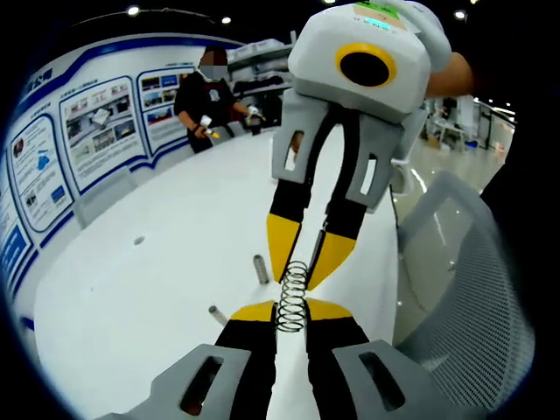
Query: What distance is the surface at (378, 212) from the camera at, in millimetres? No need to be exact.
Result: About 403 mm
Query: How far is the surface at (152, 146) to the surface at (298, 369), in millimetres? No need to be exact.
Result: About 2473 mm
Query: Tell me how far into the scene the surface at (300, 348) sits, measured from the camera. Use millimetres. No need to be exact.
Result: About 188 mm
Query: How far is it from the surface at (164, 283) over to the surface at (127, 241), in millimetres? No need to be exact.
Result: About 266 mm
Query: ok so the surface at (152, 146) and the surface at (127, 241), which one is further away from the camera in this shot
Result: The surface at (152, 146)
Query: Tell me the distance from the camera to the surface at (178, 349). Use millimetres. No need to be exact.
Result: About 181 mm
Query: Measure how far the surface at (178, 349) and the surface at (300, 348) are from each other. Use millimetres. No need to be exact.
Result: About 174 mm
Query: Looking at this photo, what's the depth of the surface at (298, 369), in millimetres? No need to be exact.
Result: About 164 mm
